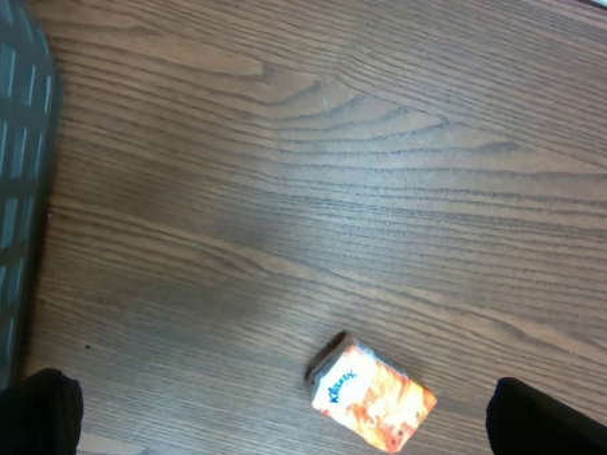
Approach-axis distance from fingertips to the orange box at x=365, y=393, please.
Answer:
Approximately 14.8 cm.
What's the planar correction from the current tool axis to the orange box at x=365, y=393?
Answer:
The gripper should go 5.8 cm right and 14.8 cm down.
